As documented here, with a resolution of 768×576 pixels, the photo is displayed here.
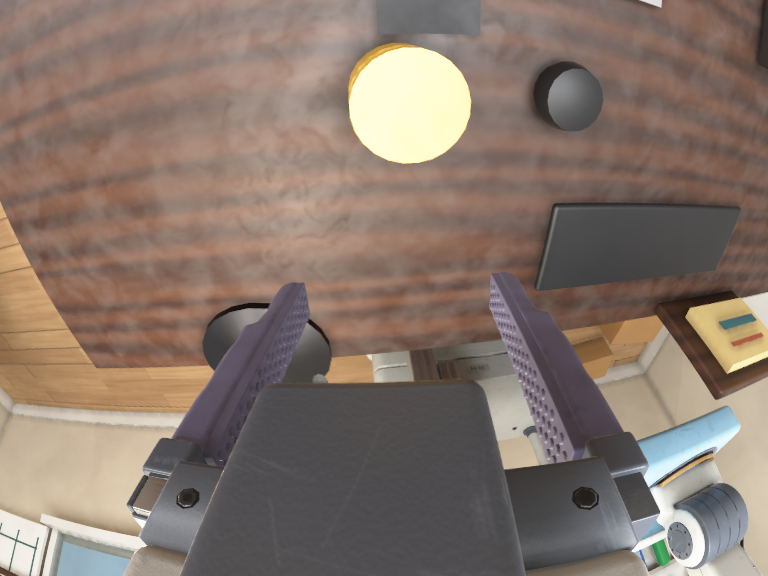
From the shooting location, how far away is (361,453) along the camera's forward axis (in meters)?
0.039

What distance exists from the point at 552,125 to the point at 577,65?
73 millimetres

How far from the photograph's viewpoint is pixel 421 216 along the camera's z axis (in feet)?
1.459

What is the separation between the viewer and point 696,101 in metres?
0.355

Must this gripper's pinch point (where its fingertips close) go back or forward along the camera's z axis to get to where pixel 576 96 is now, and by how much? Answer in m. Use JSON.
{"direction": "forward", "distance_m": 0.154}

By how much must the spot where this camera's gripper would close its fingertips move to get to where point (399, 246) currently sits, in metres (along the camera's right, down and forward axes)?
(0.013, -0.054, 0.300)

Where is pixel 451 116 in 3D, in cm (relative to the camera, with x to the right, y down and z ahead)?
(5.6, -14.2, 29.3)

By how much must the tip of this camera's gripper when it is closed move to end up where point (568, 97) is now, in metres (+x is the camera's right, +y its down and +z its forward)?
(0.179, -0.194, 0.155)

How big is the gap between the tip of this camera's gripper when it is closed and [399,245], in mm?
304

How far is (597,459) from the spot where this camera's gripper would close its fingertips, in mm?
120

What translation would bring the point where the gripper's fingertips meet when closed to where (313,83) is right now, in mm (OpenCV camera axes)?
(-75, -203, 168)

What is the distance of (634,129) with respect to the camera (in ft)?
1.261

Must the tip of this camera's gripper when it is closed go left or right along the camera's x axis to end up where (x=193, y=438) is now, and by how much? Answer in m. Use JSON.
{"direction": "left", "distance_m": 0.053}

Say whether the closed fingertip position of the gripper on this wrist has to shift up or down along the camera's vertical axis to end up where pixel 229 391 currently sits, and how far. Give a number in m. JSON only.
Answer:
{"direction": "down", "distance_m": 0.026}

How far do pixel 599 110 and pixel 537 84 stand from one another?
0.244ft

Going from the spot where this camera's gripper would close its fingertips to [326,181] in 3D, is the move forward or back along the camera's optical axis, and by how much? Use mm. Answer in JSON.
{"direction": "forward", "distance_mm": 237}

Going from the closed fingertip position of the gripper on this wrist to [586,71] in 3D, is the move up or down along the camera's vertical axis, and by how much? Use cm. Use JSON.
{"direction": "up", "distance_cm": 22.2}

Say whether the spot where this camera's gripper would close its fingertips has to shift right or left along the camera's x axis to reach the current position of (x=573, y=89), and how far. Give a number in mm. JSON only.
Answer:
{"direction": "right", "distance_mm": 184}

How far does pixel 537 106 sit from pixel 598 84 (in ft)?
0.240

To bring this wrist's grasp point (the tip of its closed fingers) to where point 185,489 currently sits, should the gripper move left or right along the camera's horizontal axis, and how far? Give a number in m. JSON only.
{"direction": "left", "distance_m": 0.042}
